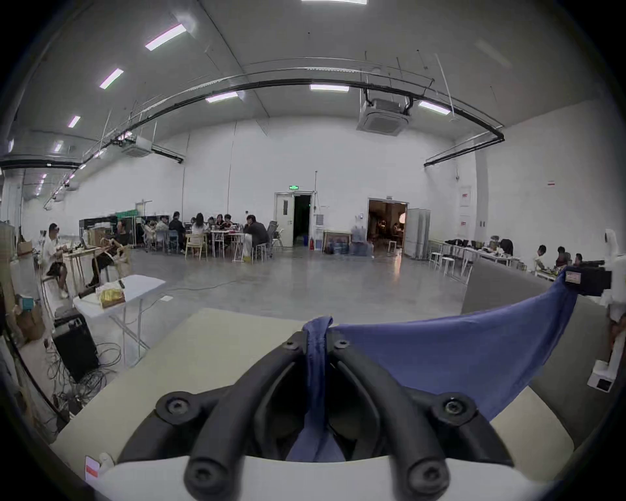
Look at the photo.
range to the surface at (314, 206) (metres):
6.310
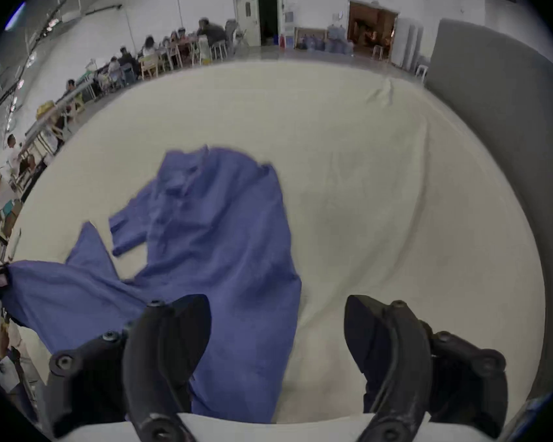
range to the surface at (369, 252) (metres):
0.188
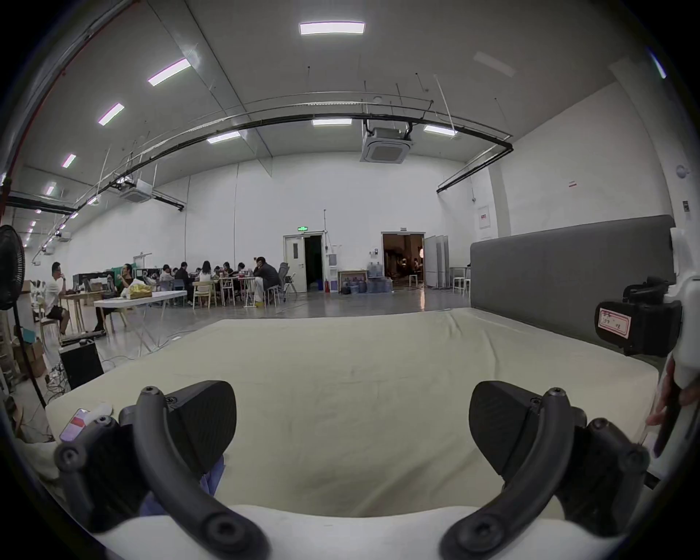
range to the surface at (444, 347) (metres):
0.823
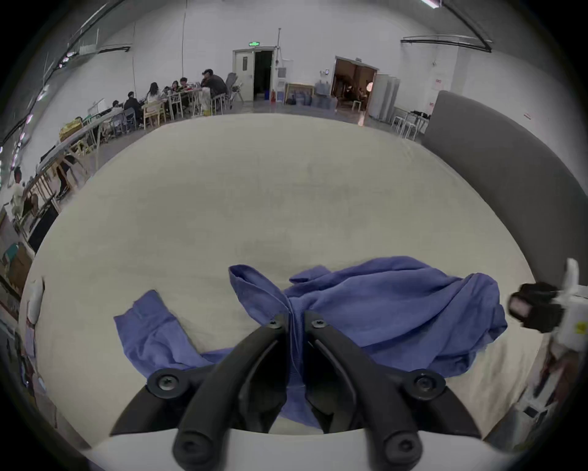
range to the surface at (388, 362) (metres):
0.149
